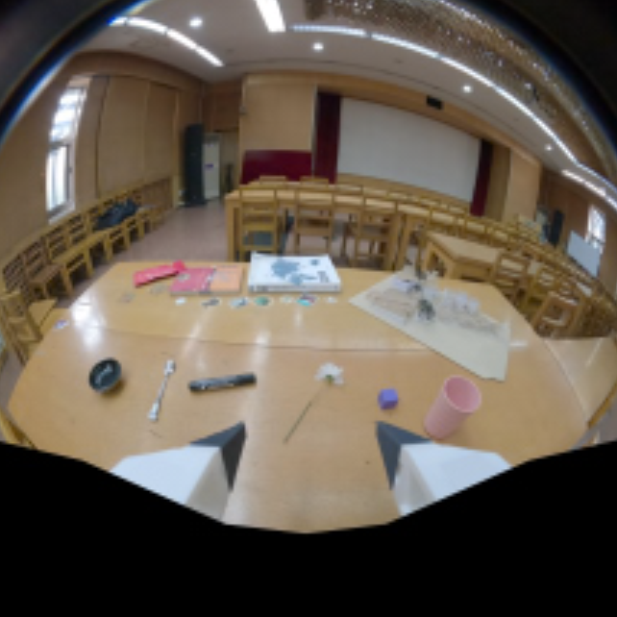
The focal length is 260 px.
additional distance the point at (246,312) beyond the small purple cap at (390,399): 229 mm
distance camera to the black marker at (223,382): 445 mm
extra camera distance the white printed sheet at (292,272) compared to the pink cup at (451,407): 471 mm
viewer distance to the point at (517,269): 1330 mm
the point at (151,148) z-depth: 3420 mm
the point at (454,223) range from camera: 2255 mm
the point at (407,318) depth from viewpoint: 693 mm
